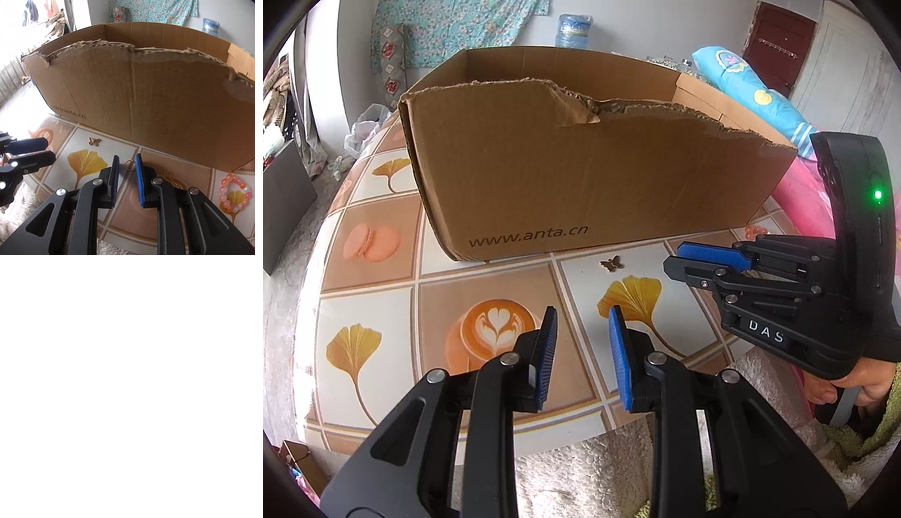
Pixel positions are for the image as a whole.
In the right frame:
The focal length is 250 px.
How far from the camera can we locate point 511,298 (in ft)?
0.475

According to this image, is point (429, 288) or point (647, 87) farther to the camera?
point (647, 87)

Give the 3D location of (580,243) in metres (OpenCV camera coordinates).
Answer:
(-0.002, -0.007, 0.173)

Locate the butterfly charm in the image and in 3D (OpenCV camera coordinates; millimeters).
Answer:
[611, 263], at (20, 7, 175)

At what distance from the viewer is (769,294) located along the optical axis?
3.91 inches

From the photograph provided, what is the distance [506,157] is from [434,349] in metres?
0.111

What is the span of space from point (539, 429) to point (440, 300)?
9.6cm

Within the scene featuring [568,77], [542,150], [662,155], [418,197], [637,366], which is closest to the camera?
[637,366]

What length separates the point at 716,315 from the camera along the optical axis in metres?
0.162

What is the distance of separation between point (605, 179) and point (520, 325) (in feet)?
0.315

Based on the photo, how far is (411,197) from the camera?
7.02 inches

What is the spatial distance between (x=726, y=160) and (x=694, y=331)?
12.0 centimetres

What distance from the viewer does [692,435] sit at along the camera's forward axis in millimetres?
44

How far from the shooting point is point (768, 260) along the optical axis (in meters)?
0.141

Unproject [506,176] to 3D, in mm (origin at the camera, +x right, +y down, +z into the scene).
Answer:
(-37, -37, 109)

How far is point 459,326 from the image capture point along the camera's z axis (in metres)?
0.126

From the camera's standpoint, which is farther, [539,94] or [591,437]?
[591,437]

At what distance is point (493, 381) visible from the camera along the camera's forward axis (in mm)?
65
